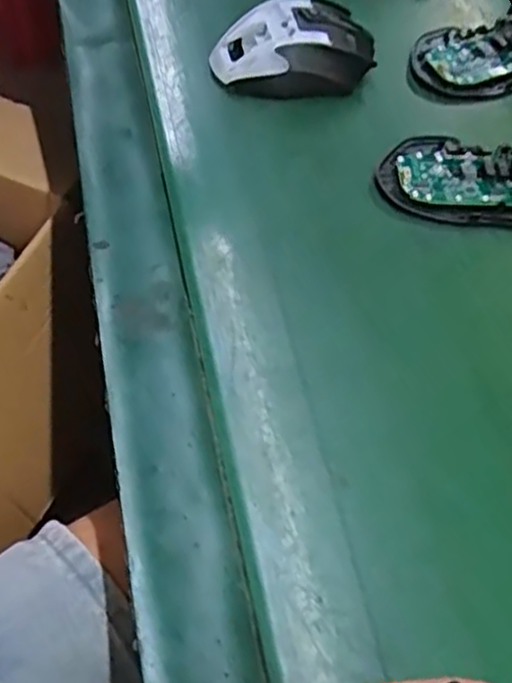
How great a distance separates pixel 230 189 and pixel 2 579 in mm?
274

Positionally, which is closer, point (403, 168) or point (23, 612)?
point (23, 612)

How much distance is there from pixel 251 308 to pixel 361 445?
10.0cm

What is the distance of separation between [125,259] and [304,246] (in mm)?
111

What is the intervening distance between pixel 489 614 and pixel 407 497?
64mm

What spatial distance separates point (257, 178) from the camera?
1.542 feet

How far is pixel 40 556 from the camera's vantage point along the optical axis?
15.79 inches

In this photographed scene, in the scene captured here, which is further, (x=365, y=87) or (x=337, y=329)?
(x=365, y=87)

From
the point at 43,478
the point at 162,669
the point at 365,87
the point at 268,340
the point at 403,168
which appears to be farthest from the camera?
the point at 43,478

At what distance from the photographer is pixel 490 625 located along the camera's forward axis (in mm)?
332

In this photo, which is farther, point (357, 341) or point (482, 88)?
point (482, 88)

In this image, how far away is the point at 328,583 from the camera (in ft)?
1.10

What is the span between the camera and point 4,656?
36.0 cm

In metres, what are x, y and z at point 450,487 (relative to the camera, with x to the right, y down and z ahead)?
(0.099, 0.075, 0.373)

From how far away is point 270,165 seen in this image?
47.9 cm

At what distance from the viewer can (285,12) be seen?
512 millimetres

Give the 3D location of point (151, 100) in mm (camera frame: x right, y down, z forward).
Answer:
(-73, -167, 499)

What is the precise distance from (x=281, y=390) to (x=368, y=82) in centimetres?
27.0

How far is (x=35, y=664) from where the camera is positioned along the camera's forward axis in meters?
0.36

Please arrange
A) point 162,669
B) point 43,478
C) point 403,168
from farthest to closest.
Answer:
point 43,478 > point 403,168 > point 162,669

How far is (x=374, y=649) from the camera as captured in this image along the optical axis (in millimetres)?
322

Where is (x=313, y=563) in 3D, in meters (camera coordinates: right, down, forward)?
(0.027, 0.105, 0.340)

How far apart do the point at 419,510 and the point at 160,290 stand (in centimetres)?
18.3
